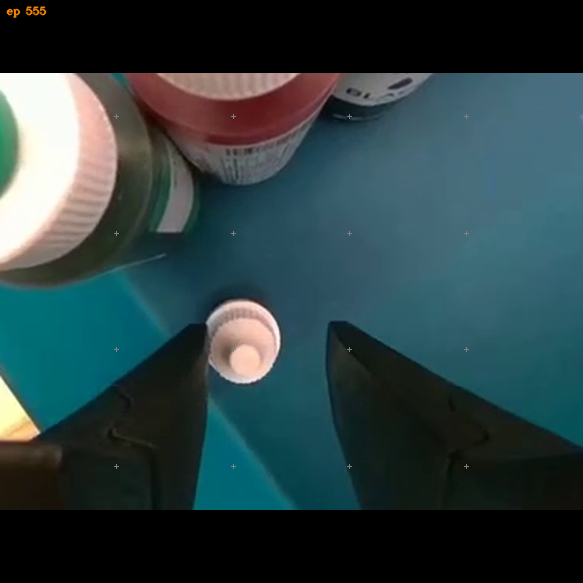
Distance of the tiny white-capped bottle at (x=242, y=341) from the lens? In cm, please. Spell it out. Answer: Twelve centimetres
